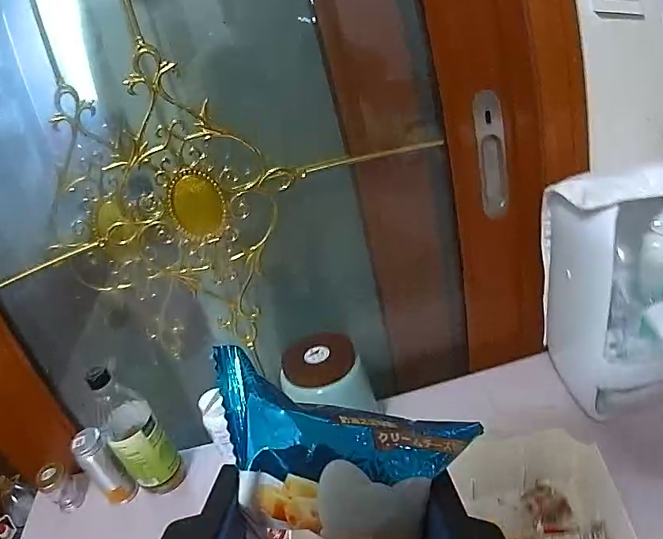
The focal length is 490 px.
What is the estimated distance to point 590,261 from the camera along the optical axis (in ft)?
1.490

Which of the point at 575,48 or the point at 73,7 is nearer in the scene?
the point at 73,7

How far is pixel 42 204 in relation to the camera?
1.682ft

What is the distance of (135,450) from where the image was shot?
54.0 cm

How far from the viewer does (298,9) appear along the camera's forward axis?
0.478 metres

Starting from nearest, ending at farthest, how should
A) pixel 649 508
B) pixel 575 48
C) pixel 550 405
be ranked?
pixel 649 508
pixel 575 48
pixel 550 405

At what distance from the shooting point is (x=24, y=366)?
1.863 feet

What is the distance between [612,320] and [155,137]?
53.6 cm

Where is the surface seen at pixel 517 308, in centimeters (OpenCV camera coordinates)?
(26.7, 5.0, 66.4)

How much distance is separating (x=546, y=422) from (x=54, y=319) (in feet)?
2.170

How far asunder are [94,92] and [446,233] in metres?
0.459

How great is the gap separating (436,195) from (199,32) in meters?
0.339

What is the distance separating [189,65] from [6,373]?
0.484m

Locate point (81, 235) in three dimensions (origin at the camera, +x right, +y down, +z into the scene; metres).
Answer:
(-0.303, -0.051, 0.541)

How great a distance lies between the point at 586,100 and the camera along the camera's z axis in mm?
522

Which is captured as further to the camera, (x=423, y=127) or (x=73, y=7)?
(x=423, y=127)

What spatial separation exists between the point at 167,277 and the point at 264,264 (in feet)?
0.403

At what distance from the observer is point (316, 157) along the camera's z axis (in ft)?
1.819

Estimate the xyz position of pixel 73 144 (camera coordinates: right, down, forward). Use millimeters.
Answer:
(-291, -155, 491)

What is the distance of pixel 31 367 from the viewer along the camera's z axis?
573mm

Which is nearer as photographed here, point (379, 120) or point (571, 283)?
point (571, 283)

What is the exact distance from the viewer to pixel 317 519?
94mm

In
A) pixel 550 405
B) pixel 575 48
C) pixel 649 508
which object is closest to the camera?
pixel 649 508
